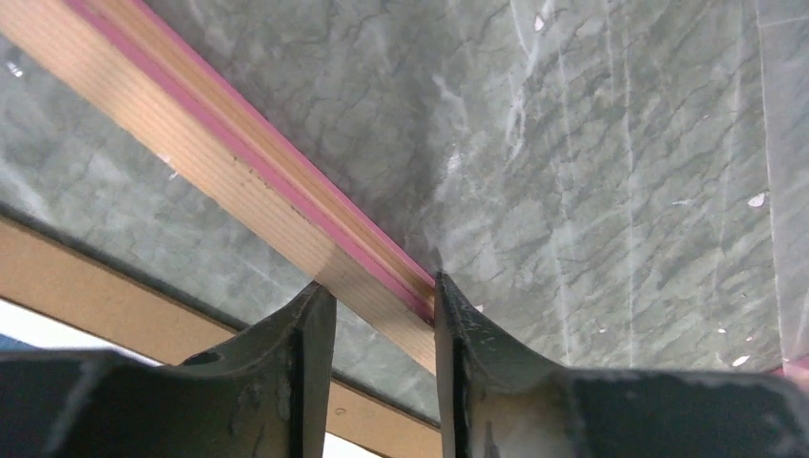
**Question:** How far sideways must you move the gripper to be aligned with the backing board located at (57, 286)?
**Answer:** About 11.0 centimetres left.

